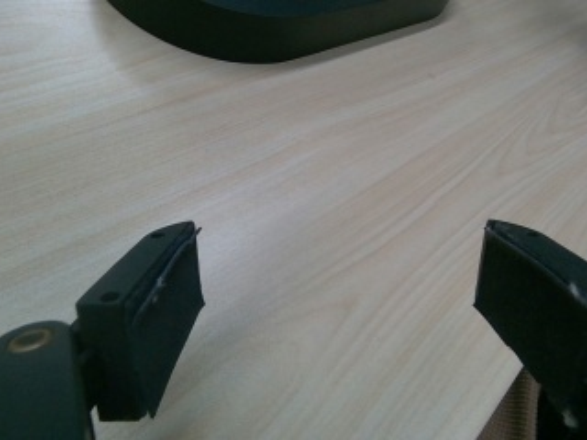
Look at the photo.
How far off is pixel (224, 318) from pixel (485, 323)? (in inches) Answer in a sentence.
=> As the crow flies, pixel (485, 323) to pixel (224, 318) is 4.7 inches.
I want to know how far pixel (461, 252) is from the camera. (in inches) Answer in a sentence.
=> The estimated depth of pixel (461, 252) from the camera is 7.8 inches.
Which of pixel (569, 140) and pixel (224, 318) is the camera farther from? Answer in a sentence.
=> Comparing pixel (569, 140) with pixel (224, 318), the object at greater depth is pixel (569, 140).
What depth does the camera see pixel (485, 323) at? (in inches) Answer in a sentence.
=> Looking through the camera, pixel (485, 323) is about 7.1 inches away.
How far back from the lens is pixel (472, 385)? (in inches) Answer in a sentence.
=> The camera is separated from pixel (472, 385) by 6.4 inches.
Say the depth of pixel (138, 182). (in inches) Answer in a sentence.
=> Seen from the camera, pixel (138, 182) lies at a depth of 6.3 inches.
If I'm looking through this camera, how far away is pixel (479, 125)? (in inches) Answer in a sentence.
=> The distance between the camera and pixel (479, 125) comes out to 10.2 inches.
